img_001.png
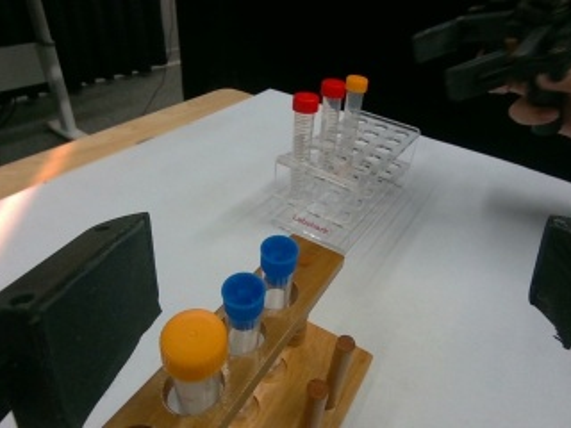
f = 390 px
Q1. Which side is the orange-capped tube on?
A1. left

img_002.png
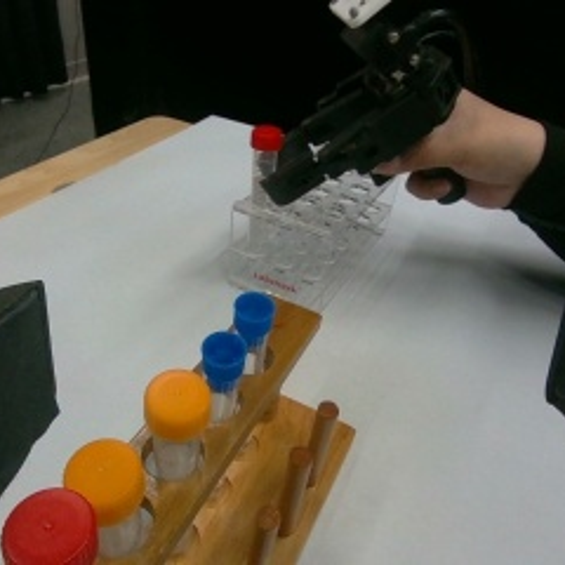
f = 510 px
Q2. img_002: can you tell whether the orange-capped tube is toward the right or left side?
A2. left

